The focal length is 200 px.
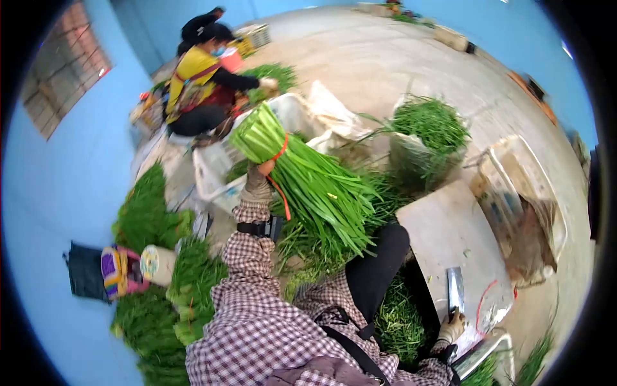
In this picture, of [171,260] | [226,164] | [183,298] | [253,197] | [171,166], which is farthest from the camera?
[171,166]

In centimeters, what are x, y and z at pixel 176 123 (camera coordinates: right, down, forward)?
(-86.6, -49.3, 108.6)

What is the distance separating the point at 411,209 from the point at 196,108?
122.4cm

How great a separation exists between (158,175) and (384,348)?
1.974 meters

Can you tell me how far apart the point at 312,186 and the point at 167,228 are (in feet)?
3.903

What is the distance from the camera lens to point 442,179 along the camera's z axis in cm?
95.8

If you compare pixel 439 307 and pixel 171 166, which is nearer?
pixel 439 307

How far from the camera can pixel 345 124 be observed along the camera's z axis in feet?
3.674

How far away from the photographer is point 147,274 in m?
0.818

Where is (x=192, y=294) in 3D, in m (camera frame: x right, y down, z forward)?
(-0.593, 0.535, 0.840)

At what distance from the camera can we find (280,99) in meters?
1.059

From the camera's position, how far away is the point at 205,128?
97.0 centimetres

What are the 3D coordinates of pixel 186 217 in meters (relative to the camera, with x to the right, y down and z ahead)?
(-0.745, 0.146, 1.101)

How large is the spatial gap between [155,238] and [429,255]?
151.8 cm

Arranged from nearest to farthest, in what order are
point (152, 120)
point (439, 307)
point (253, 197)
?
point (253, 197) < point (439, 307) < point (152, 120)

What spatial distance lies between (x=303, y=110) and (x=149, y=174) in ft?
4.775

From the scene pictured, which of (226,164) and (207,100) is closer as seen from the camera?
(207,100)

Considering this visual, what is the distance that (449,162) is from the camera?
82.5cm

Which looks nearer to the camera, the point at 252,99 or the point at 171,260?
the point at 171,260

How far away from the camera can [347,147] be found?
1.206m

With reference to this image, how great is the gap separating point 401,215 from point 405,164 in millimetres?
474

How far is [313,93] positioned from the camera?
1.080m

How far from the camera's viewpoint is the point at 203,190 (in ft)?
2.610
